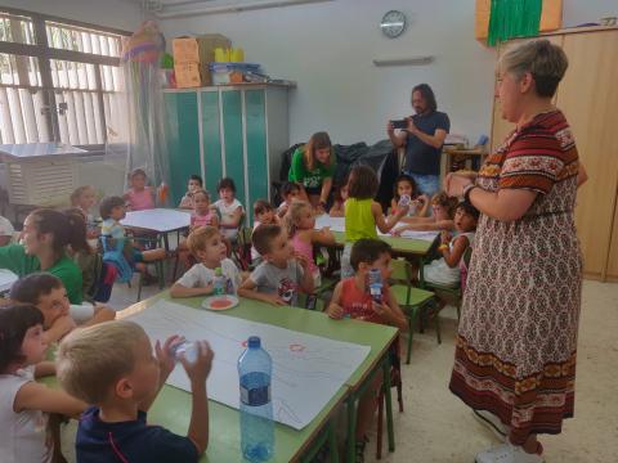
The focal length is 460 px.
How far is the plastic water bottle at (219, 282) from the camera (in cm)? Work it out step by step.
Opposite edges: (219, 266), (219, 295)
Actual span ≈ 12.6 cm
Apparent span = 295 - 266 = 29 px
Distance = focal length * actual span / apparent span = 460 * 12.6 / 29 = 199.9 cm
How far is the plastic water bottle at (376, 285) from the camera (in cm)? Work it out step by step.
Opposite edges: (375, 268), (376, 302)
Actual span ≈ 14.7 cm
Apparent span = sqrt((376 - 375)^2 + (302 - 268)^2) = 34 px
Distance = focal length * actual span / apparent span = 460 * 14.7 / 34 = 198.9 cm
